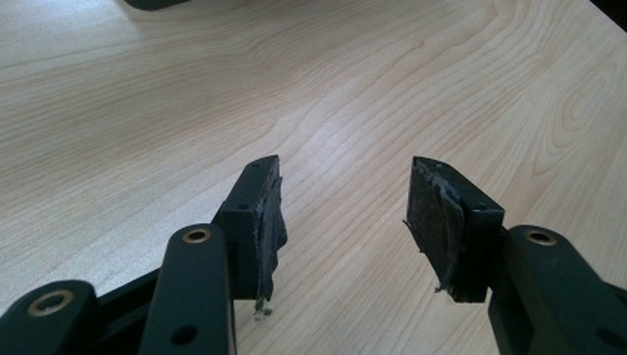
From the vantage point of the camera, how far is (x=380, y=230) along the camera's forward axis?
0.17 meters

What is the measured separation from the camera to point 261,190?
8.2cm

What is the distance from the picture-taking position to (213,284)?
5.8 centimetres

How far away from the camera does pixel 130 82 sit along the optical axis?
0.16m

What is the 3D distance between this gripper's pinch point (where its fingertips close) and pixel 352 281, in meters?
0.06

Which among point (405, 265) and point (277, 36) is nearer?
point (405, 265)

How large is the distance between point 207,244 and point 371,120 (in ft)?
0.50

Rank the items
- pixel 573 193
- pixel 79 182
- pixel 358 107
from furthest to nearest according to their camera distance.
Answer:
pixel 573 193
pixel 358 107
pixel 79 182

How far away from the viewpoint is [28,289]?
112 mm

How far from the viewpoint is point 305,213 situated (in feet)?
0.52

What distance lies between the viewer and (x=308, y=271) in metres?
0.15

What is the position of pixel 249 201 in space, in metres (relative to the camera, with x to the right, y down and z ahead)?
(-0.015, 0.006, 0.076)

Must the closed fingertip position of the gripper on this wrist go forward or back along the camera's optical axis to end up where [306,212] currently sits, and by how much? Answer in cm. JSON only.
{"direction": "forward", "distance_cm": 4.7}

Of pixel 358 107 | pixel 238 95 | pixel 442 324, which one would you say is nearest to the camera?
pixel 442 324

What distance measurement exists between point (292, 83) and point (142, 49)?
3.22 inches

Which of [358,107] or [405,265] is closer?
[405,265]

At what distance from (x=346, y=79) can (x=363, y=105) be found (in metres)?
0.02

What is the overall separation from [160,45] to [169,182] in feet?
0.27

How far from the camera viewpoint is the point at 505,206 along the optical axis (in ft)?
0.67

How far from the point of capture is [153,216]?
135 millimetres

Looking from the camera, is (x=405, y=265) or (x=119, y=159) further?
(x=405, y=265)

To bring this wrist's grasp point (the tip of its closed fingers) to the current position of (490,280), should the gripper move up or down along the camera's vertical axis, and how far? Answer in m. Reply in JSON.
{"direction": "down", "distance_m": 0.023}

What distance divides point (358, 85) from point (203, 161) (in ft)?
0.37

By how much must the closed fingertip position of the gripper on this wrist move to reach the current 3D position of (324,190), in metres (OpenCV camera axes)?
(-0.004, 0.005, 0.056)

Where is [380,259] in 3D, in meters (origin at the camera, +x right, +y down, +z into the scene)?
(0.034, 0.041, 0.161)

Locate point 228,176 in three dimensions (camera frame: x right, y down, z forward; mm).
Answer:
(-41, 0, 154)

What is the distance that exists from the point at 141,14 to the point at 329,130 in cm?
12.4
